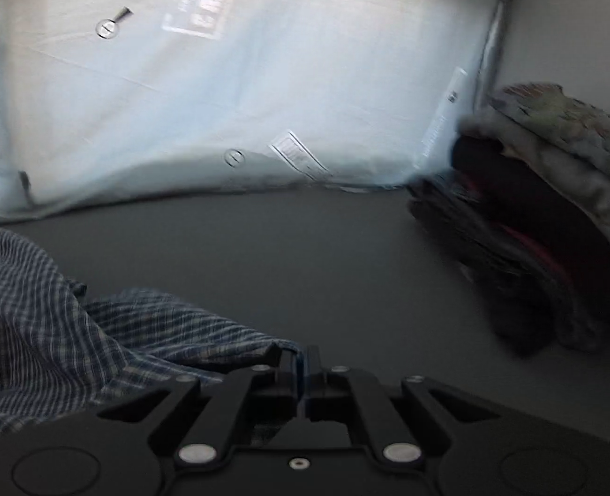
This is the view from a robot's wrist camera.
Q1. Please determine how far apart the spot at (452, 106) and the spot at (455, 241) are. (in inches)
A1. 12.5 inches.

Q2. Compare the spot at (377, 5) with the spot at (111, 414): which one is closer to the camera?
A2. The spot at (111, 414).

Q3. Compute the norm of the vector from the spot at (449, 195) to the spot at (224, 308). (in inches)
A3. 12.9 inches.

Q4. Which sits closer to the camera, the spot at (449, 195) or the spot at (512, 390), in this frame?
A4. The spot at (512, 390).

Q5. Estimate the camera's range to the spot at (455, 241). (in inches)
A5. 17.0 inches.

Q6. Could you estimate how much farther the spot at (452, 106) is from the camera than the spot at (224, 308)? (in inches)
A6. 9.5 inches.

